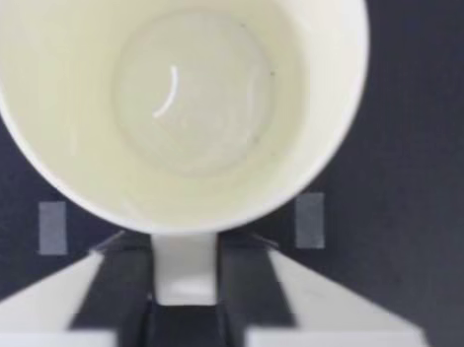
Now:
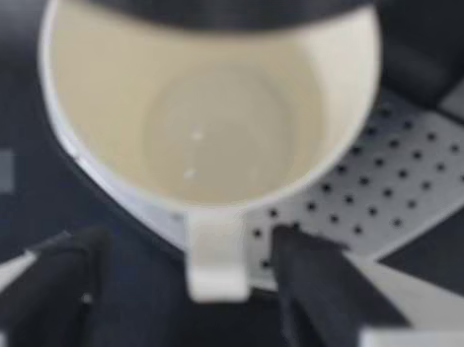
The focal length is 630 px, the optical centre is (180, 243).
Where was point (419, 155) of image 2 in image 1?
out of view
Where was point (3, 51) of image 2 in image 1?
out of view
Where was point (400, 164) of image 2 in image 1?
out of view
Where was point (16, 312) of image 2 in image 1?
on the gripper
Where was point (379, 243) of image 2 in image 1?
out of view
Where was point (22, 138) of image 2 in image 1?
out of view
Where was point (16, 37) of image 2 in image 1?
out of view
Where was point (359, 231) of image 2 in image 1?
out of view
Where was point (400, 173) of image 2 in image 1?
out of view
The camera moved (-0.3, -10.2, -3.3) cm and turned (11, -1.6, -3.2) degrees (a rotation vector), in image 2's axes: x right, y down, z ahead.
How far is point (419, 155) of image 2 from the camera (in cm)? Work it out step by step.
In image 1: out of view, so can't triangulate
Depth ≈ 22.5 cm
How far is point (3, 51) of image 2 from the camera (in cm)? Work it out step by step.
In image 1: out of view, so can't triangulate
Depth ≈ 27.5 cm
